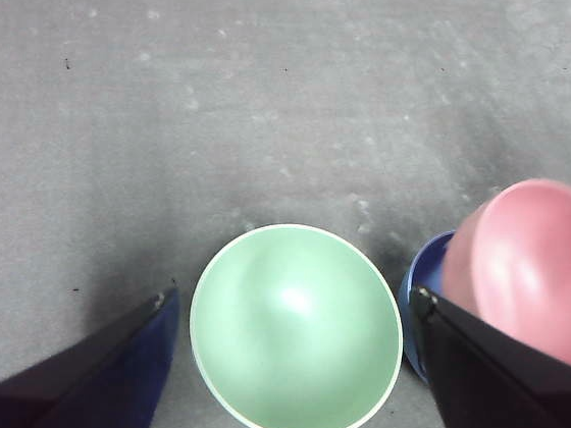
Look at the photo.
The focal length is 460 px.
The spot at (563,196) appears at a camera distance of 33.3 centimeters.
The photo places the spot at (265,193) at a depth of 45.7 centimeters.
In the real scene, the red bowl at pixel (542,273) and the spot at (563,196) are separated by 5.9 centimeters, point to point.
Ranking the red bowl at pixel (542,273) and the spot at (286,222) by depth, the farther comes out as the spot at (286,222).
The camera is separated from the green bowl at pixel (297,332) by 38.2 centimeters.
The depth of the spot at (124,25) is 53.3 centimeters.
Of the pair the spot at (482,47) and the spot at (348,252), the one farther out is the spot at (482,47).
